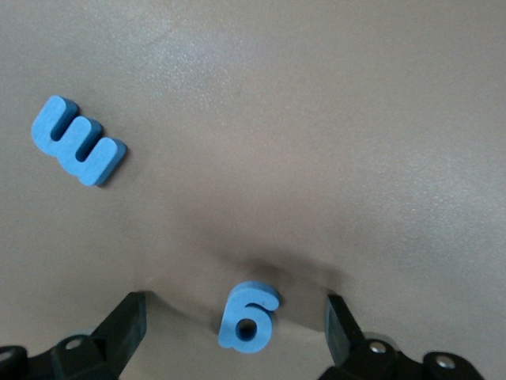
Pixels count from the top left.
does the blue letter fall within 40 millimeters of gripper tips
yes

